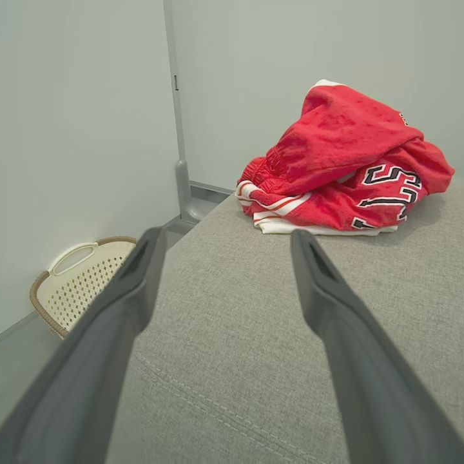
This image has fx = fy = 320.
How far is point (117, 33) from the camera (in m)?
0.605
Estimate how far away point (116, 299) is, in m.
0.075
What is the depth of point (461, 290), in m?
0.267
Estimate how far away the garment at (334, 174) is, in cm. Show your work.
True size ≈ 15.3 cm
Edge pixels: (284, 133), (396, 226)
Size in the image = sqrt((396 - 284)^2 + (226 - 133)^2) = 146 px
Depth = focal length * true size / size in the image = 320 * 15.3 / 146 = 33.5 cm
